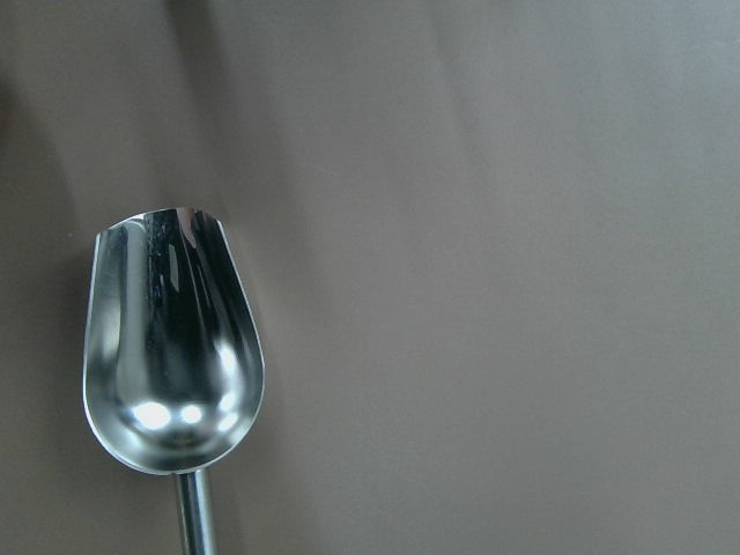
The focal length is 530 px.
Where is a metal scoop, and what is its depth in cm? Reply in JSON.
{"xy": [174, 380], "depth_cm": 30.9}
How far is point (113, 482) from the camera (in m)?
0.33
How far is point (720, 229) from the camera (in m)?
0.35
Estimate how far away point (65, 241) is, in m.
0.32
